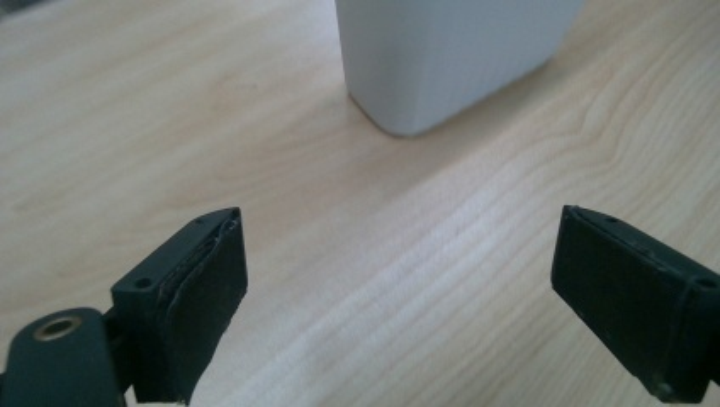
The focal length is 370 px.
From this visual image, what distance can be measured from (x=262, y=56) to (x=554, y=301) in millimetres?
241

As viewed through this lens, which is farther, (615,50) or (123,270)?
(615,50)

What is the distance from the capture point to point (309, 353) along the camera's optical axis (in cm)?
17.3

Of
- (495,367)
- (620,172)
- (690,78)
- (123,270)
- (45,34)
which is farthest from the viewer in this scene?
(45,34)

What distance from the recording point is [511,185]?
0.211m

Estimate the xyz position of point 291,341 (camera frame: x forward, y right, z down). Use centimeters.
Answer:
(17.5, -3.3, 6.6)

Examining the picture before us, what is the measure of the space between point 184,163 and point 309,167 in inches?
3.03

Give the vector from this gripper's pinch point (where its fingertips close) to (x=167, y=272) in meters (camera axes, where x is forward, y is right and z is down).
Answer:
(-0.049, -0.044, 0.005)

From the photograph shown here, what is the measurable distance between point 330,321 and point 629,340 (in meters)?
0.130

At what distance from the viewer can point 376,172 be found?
0.713 ft

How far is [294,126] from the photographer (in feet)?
0.767

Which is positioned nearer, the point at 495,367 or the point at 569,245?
the point at 569,245

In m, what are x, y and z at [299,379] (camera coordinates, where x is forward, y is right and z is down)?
(0.168, -0.028, 0.080)

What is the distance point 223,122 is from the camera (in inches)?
9.31

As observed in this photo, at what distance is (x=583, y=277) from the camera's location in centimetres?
8.3

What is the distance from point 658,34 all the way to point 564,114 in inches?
4.41

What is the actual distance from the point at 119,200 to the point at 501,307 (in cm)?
21.8

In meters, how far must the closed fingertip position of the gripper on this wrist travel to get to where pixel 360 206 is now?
0.095

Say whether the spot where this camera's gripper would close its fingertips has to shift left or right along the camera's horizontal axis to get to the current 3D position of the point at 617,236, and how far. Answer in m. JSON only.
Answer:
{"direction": "right", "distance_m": 0.043}

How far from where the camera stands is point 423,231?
0.200m

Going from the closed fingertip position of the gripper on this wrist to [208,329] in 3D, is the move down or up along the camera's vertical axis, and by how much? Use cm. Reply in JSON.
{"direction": "down", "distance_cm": 1.8}

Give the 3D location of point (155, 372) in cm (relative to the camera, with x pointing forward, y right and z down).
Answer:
(6.3, -3.5, 2.9)

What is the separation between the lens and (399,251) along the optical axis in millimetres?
195

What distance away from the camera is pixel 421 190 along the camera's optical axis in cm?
21.1

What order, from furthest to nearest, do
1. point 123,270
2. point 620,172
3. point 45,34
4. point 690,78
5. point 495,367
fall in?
1. point 45,34
2. point 690,78
3. point 620,172
4. point 123,270
5. point 495,367

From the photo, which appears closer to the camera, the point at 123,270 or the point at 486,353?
the point at 486,353
